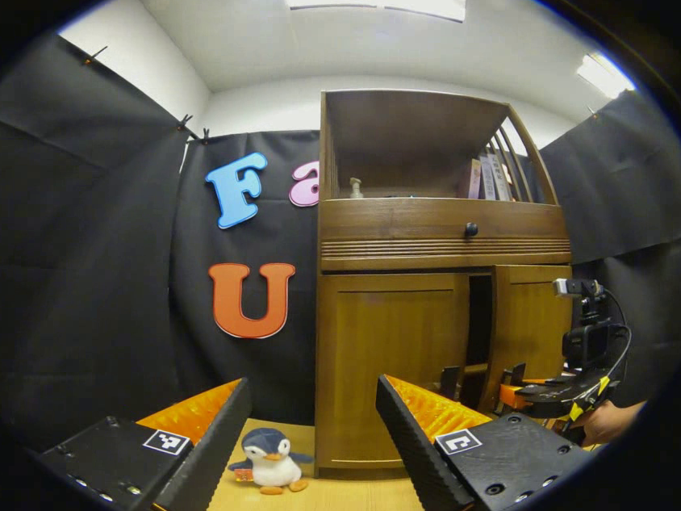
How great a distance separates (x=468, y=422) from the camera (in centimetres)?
7.8

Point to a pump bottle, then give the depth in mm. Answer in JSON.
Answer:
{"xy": [355, 187], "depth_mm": 853}

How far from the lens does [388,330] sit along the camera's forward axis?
39.8 cm

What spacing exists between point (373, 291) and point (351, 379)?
177 millimetres

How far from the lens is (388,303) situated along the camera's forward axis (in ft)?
1.322

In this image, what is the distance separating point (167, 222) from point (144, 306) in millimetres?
342

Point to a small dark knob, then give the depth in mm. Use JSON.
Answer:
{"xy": [470, 231], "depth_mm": 405}

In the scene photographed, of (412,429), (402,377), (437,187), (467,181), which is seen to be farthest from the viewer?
(437,187)

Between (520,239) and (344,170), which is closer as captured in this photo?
(520,239)

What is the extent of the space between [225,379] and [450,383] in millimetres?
770

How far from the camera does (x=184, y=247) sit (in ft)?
2.655

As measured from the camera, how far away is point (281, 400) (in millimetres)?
768

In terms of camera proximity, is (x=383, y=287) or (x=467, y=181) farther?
(x=467, y=181)

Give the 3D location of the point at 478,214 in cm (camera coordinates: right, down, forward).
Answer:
(24.9, -8.6, 41.5)

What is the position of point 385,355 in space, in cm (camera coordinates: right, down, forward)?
(7.7, 18.7, 39.4)

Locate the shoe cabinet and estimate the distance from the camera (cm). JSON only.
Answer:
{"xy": [406, 246], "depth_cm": 41.4}

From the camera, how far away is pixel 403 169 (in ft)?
2.864

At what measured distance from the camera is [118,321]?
0.498 metres

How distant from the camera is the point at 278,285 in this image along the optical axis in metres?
0.819

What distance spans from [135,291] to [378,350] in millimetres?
700

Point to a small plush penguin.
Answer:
(270,461)
